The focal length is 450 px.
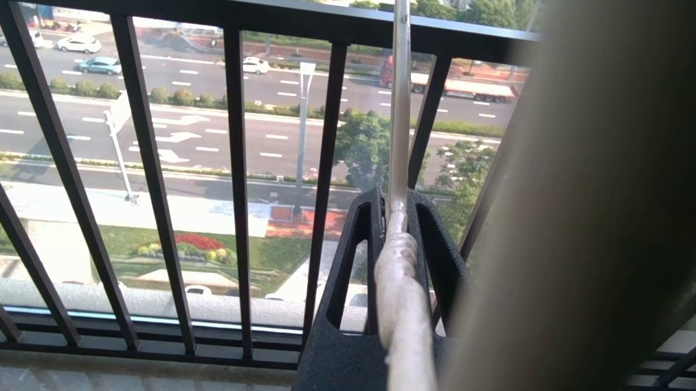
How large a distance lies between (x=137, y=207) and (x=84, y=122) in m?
0.14

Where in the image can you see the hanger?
[399,263]

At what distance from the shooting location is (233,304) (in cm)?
78.4

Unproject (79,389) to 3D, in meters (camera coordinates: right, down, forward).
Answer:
(-0.482, 0.350, 0.790)

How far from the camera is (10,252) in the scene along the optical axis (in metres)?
0.72

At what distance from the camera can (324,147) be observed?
55.0 cm

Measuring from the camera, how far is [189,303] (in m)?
0.77

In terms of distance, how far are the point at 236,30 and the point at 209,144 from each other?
15.8 cm

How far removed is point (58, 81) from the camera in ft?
1.70

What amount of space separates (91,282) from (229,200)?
34.9 centimetres

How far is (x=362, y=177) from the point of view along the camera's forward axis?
0.59m

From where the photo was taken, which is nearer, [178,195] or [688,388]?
[178,195]

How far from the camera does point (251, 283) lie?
0.73m

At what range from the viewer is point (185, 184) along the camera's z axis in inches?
23.65

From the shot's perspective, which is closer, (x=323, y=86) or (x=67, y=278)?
(x=323, y=86)

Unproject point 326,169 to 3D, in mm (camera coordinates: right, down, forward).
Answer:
(-25, -33, 569)

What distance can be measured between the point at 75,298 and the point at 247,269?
36.0 centimetres
